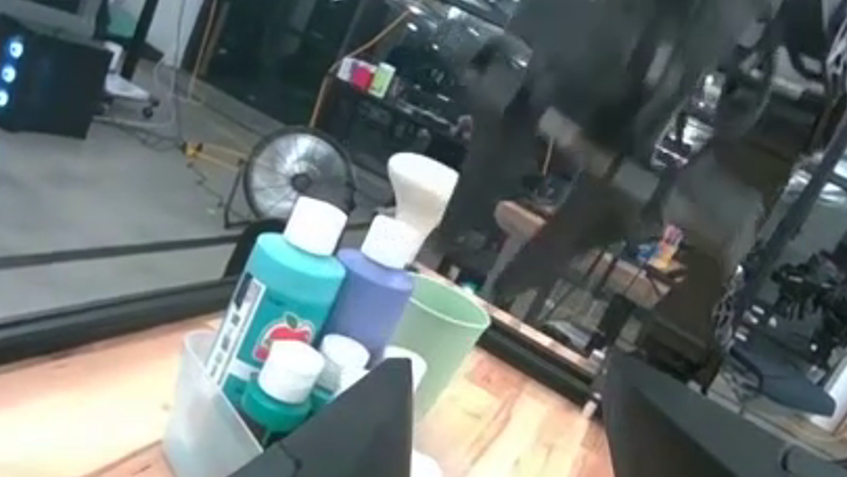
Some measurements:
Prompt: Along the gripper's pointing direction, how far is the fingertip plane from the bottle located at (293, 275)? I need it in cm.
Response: 22.0 cm

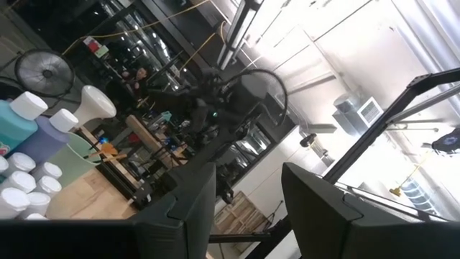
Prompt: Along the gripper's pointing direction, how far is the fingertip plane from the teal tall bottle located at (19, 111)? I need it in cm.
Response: 15.7 cm

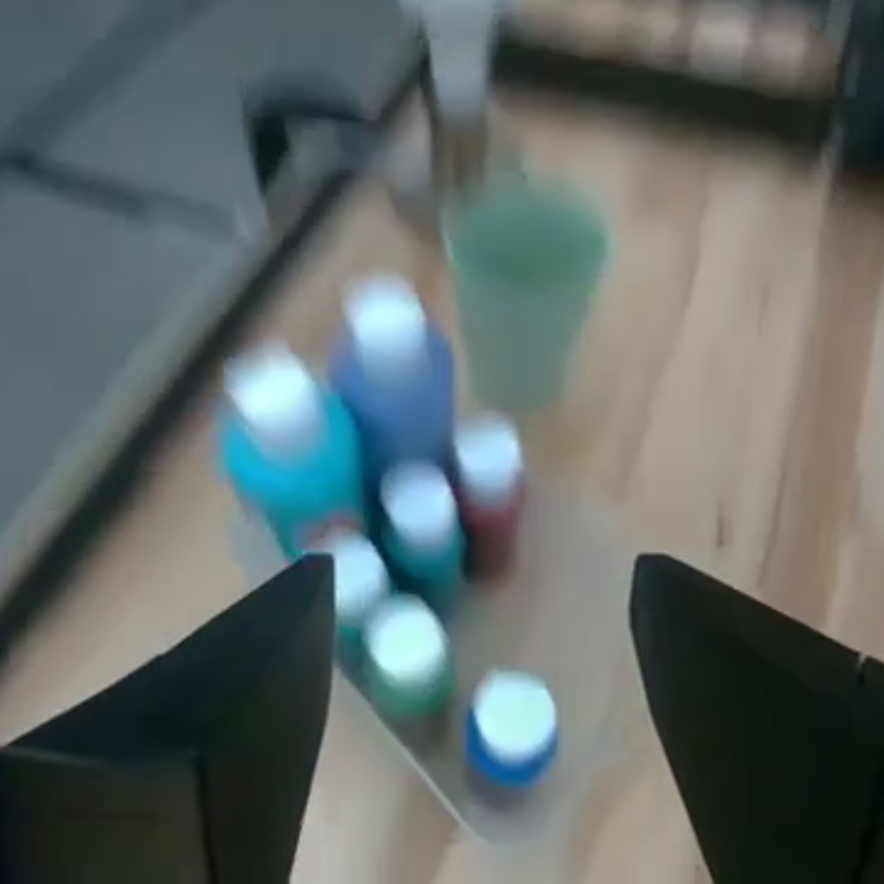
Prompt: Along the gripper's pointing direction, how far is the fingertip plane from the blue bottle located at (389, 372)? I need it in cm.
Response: 18.6 cm

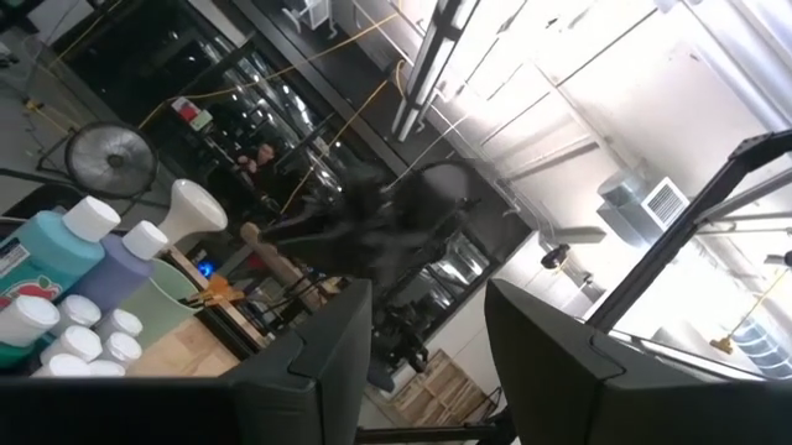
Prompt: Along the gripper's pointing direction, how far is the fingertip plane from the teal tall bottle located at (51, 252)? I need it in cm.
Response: 14.7 cm

